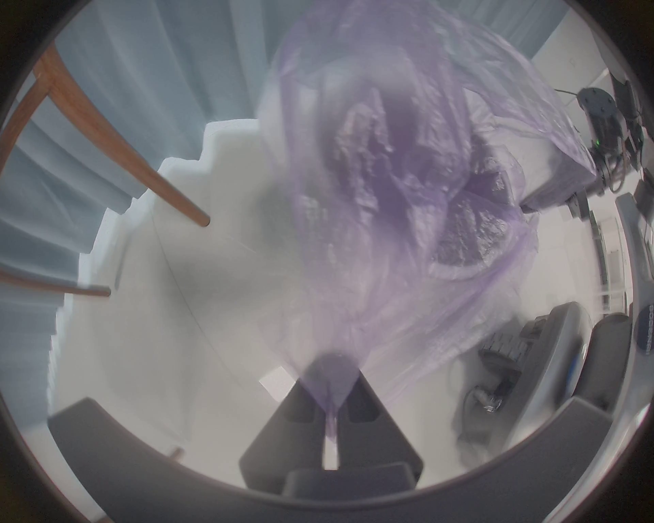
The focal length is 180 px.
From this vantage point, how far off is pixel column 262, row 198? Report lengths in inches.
12.2

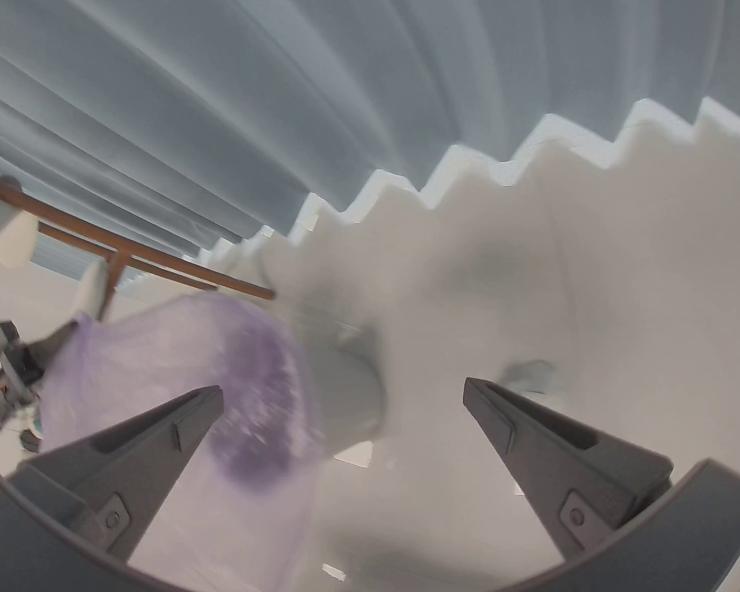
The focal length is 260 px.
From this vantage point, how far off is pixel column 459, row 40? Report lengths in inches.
8.9

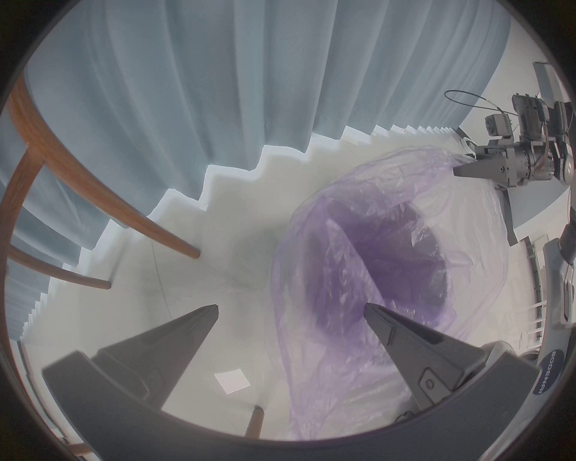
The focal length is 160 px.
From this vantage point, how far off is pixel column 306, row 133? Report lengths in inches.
16.9

